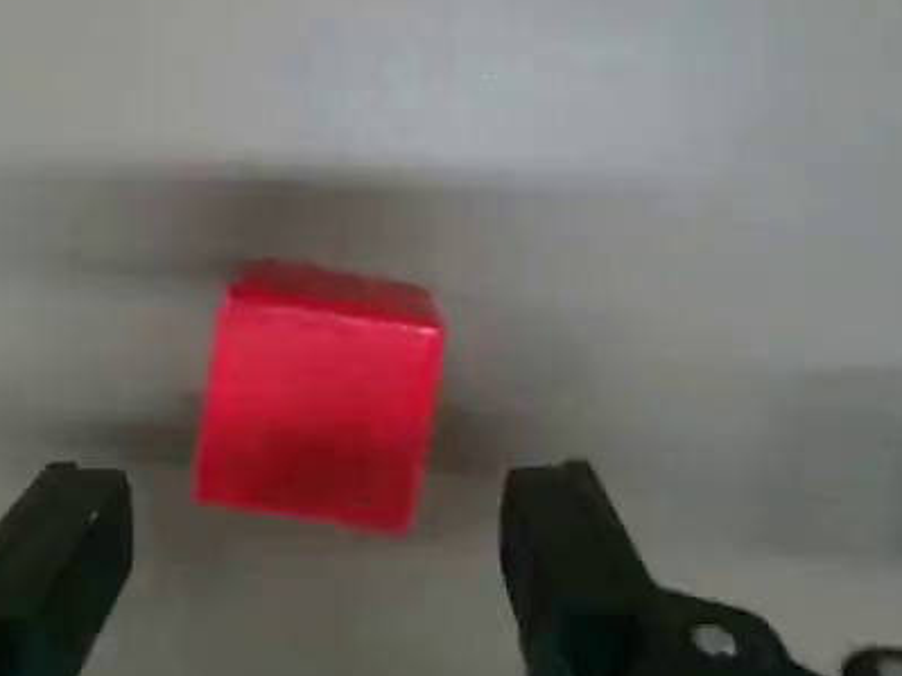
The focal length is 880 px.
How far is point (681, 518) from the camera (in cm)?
23.8
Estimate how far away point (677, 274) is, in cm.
23.4
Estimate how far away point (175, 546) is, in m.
0.237
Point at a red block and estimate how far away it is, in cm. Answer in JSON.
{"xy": [328, 356], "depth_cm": 18.9}
